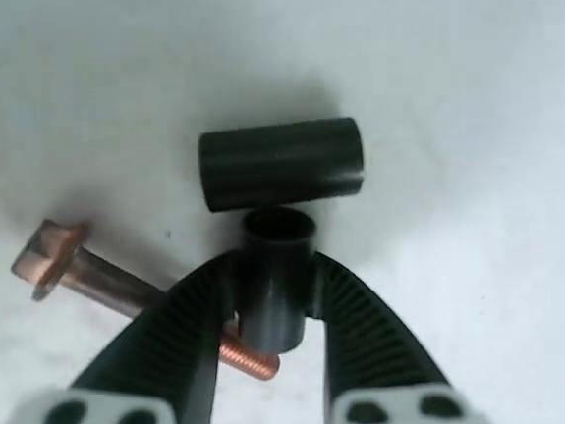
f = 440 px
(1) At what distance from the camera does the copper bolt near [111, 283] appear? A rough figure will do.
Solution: Its depth is about 11cm.
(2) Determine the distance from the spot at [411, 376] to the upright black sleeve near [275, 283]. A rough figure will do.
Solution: I'd say 4cm.
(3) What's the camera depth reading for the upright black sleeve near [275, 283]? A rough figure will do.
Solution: Approximately 11cm.
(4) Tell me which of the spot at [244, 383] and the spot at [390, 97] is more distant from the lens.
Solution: The spot at [244, 383], I'd say.
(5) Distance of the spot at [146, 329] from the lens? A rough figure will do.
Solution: Estimated at 10cm.
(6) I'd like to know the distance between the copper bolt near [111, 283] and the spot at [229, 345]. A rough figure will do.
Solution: roughly 3cm
